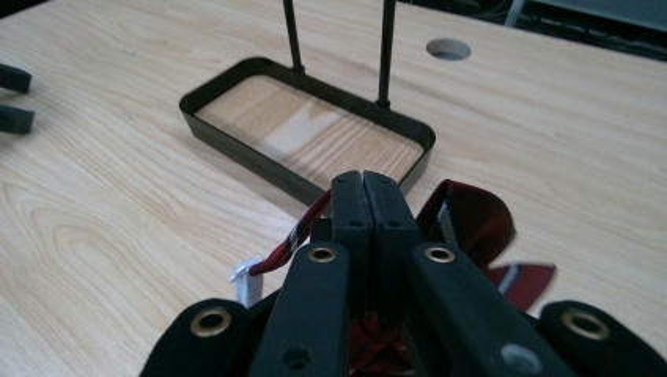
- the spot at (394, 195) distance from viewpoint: 3.7 inches
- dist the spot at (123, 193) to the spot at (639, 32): 83.8 inches
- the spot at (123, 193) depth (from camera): 10.3 inches
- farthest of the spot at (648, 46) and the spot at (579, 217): the spot at (648, 46)
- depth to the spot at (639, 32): 60.4 inches
